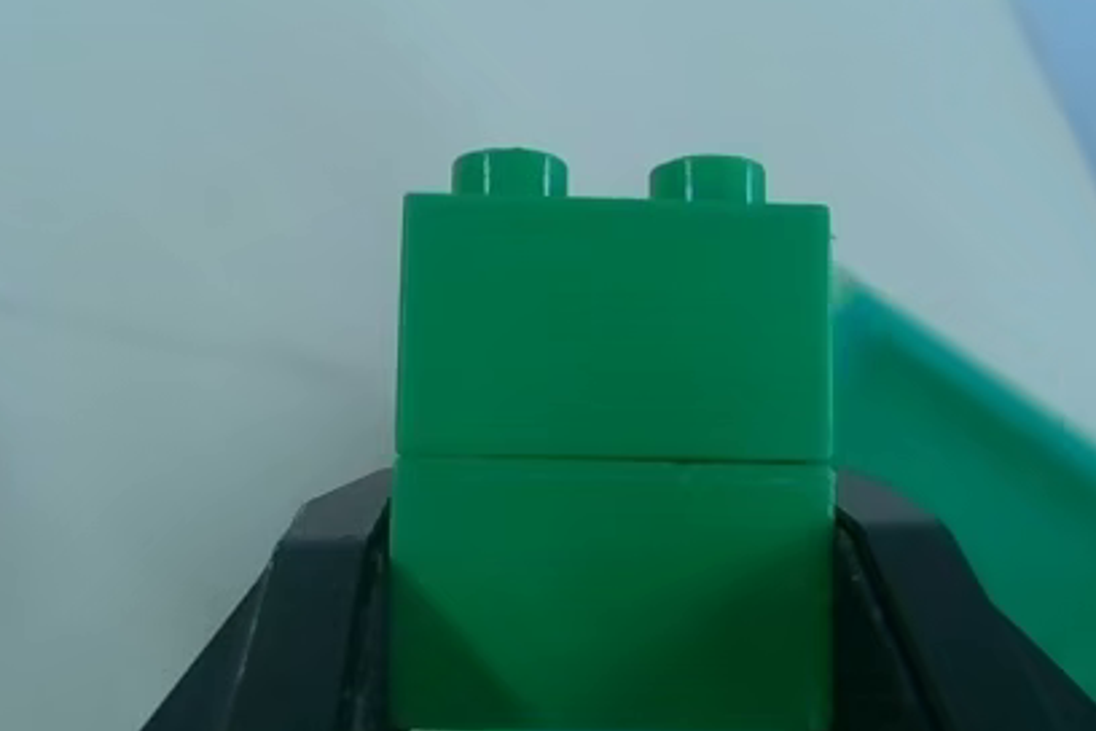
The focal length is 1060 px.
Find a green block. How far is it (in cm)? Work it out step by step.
Position in the image: (568, 592)
Edge pixels: (394, 592), (832, 599)
Span in the image = sqrt((832 - 394)^2 + (599 - 592)^2) = 438 px
Real span: about 3.3 cm
Depth = focal length * real span / span in the image = 1060 * 3.3 / 438 = 8.0 cm
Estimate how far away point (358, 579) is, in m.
0.072
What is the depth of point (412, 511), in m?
0.081
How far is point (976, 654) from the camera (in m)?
0.065
